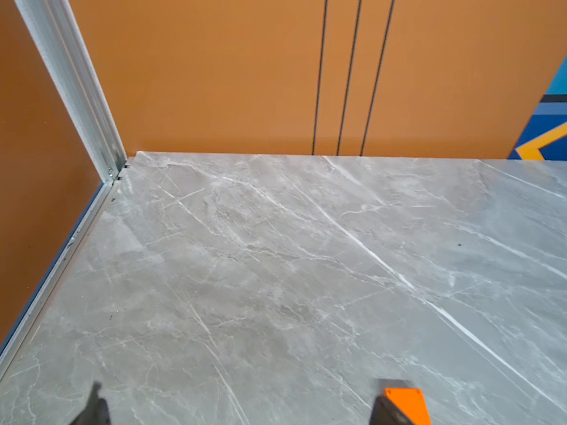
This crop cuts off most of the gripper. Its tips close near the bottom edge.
**Need the left-right offset of the orange block wrt the fingertips. Measure in m.**
right: 0.134

**How far is the orange block in front of your fingers, counting only the direction they point? Measure in m.**
0.113

